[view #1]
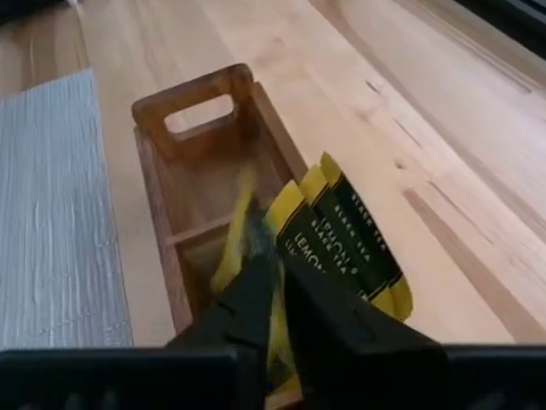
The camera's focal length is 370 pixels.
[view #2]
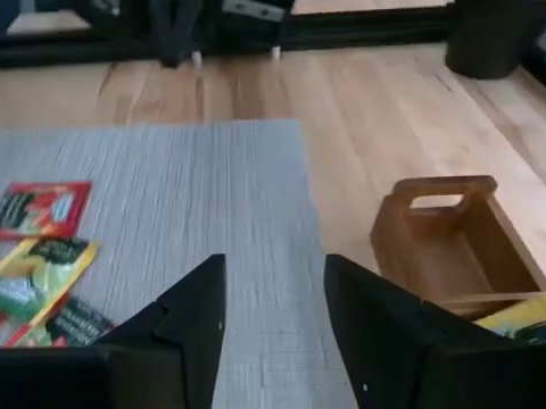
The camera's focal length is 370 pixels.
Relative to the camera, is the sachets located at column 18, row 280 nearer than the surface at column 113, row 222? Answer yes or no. Yes
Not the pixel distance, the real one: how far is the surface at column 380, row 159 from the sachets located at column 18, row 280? 13.0 inches
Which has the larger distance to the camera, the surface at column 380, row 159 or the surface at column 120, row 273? The surface at column 380, row 159
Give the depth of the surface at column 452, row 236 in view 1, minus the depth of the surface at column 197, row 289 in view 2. 4.9 inches
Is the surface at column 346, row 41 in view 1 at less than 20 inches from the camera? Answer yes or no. Yes
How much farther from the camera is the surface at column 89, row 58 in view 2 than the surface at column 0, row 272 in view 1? 9.9 inches
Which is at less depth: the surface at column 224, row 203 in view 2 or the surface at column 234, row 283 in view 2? The surface at column 234, row 283 in view 2
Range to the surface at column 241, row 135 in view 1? 9.4 inches
